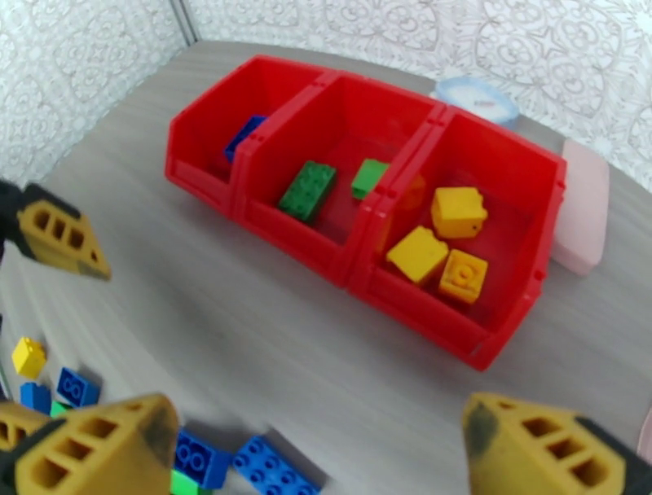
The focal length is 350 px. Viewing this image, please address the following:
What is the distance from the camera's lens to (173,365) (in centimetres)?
26.7

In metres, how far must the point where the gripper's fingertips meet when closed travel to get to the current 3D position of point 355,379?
0.16

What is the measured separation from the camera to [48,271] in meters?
0.34

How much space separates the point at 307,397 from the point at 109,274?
0.17 m

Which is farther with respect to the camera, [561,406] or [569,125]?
[569,125]

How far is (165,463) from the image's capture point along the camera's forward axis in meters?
0.08

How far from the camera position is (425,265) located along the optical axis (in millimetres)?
243

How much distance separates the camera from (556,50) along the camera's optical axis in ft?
0.91

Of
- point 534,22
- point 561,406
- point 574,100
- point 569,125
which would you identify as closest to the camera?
point 561,406

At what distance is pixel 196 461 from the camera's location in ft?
0.64

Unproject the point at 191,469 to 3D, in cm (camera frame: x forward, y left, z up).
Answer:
(19.7, 9.8, -16.4)

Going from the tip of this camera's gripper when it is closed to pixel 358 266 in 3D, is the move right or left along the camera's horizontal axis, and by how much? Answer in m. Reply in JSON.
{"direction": "right", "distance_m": 0.022}

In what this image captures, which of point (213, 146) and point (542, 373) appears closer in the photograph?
point (542, 373)

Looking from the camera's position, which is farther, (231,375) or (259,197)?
(259,197)

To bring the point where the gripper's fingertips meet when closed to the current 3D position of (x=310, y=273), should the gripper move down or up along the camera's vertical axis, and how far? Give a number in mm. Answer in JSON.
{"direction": "up", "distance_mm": 29}

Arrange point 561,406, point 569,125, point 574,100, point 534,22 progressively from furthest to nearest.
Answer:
1. point 569,125
2. point 574,100
3. point 534,22
4. point 561,406

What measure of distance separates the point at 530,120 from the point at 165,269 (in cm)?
47.1

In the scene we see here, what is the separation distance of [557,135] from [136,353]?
0.54 meters

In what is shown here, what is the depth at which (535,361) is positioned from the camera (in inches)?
8.84

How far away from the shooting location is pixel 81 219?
0.483ft

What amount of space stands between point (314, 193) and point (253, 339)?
0.14 metres

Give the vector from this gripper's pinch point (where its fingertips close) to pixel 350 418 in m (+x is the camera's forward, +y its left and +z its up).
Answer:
(0.139, -0.018, -0.076)

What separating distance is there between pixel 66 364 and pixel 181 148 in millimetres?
279

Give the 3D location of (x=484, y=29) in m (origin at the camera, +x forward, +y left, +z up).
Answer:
(0.323, -0.206, 0.281)

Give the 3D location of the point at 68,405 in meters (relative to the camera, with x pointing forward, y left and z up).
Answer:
(0.234, 0.258, -0.157)

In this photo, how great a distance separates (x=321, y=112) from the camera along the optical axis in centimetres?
31.2

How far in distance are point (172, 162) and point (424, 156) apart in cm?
25.4
